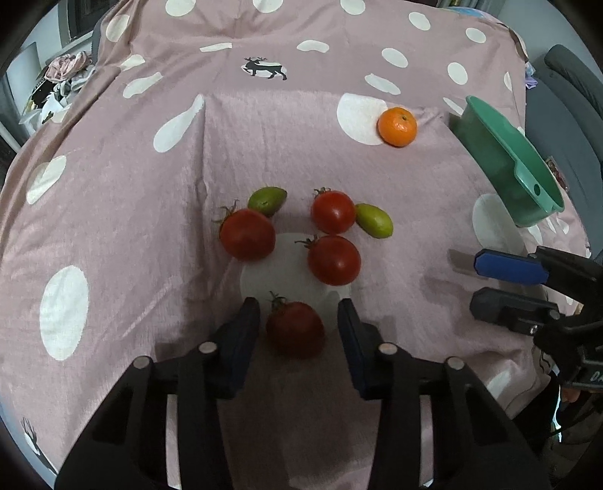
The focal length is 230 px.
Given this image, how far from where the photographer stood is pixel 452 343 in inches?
5.03

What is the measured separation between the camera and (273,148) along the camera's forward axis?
18.1cm

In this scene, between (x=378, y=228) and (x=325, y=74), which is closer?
(x=378, y=228)

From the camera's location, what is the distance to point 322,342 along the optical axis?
10.9 centimetres

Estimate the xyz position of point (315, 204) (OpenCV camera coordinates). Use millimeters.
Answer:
(8, -27, 146)

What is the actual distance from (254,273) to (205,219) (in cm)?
4.3

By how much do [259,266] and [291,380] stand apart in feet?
0.226

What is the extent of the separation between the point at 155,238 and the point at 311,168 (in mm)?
129

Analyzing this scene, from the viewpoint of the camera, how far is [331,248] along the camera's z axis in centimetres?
12.7

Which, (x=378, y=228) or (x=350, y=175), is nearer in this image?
(x=378, y=228)

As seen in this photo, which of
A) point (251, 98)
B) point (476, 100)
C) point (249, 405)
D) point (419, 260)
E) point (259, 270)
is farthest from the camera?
point (476, 100)

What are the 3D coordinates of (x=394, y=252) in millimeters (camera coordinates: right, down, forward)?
(67, 4, 158)

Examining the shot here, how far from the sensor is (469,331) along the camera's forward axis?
13.1 cm

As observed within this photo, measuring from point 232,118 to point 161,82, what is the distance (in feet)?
0.602

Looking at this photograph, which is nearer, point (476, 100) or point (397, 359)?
point (397, 359)

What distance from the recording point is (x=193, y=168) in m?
0.129

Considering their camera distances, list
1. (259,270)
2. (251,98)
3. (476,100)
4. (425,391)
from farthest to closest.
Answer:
(476,100) > (251,98) > (259,270) > (425,391)

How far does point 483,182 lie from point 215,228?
0.256 metres

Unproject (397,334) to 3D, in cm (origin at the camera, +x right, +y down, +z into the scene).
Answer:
(6.0, 5.6, 13.1)

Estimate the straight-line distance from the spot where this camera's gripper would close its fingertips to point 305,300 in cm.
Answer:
0.4

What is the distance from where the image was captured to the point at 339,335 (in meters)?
0.125

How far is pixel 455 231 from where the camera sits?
0.565ft

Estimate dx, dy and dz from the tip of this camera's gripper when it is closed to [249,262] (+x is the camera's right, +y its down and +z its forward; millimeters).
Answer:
(-31, -25, 6)

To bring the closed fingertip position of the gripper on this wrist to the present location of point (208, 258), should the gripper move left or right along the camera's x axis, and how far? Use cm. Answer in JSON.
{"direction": "left", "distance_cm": 5.0}

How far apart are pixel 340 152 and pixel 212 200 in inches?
4.92

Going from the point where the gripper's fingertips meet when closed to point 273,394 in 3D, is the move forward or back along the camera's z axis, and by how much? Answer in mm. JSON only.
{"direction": "back", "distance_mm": 30}

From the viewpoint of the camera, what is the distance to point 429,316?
13.8 cm
